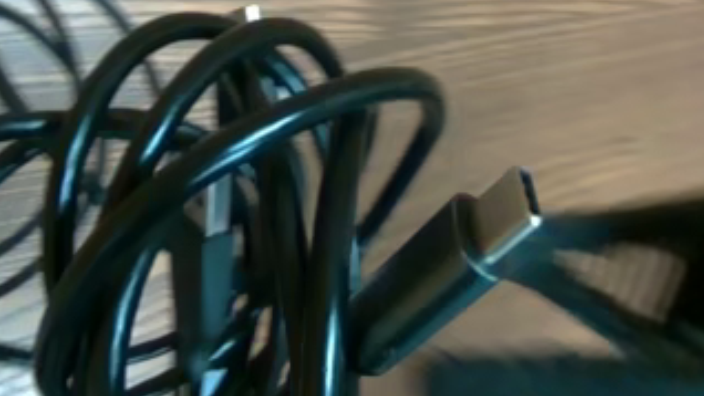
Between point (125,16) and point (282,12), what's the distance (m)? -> 0.08
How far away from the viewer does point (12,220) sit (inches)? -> 12
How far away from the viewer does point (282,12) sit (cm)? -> 37
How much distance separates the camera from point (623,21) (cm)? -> 52
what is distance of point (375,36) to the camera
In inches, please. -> 16
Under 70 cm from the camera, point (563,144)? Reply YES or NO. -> YES
